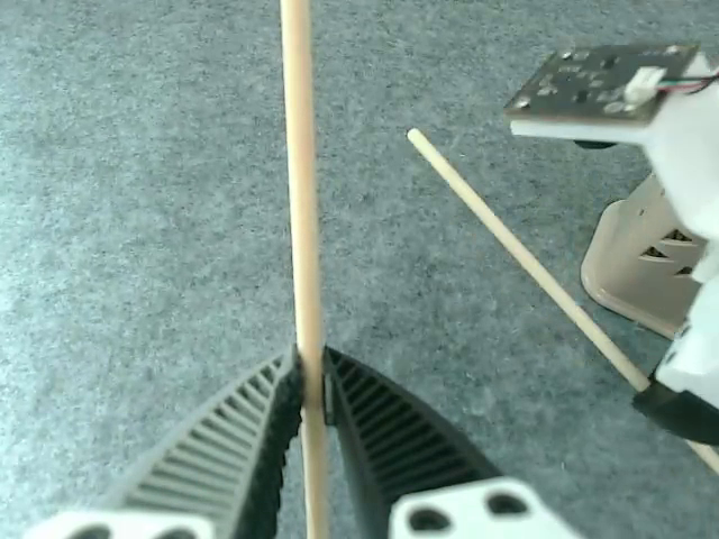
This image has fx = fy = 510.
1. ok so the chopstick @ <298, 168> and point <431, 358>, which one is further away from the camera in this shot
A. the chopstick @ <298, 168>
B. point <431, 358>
B
